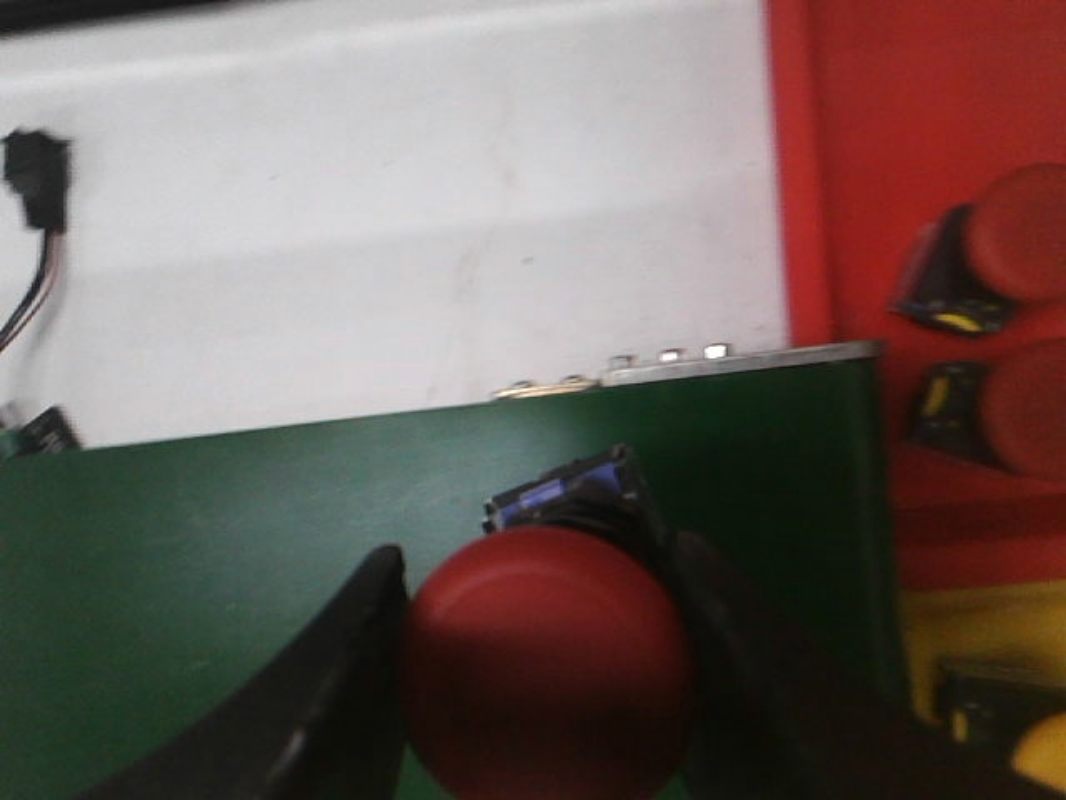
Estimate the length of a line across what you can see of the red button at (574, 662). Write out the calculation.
Real span ≈ 3.2 cm
Edges: (403, 662), (693, 662)
Span in pixels = 693 - 403 = 290 px
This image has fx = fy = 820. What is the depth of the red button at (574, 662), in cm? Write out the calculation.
Depth = focal length · real span / span in pixels = 820 · 3.2 / 290 = 9.0 cm
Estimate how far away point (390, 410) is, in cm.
31.9
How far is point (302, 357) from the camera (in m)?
0.33
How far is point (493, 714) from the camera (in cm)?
8.8
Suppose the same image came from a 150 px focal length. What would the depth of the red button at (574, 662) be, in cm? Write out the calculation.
Depth = focal length · real span / span in pixels = 150 · 3.2 / 290 = 1.7 cm
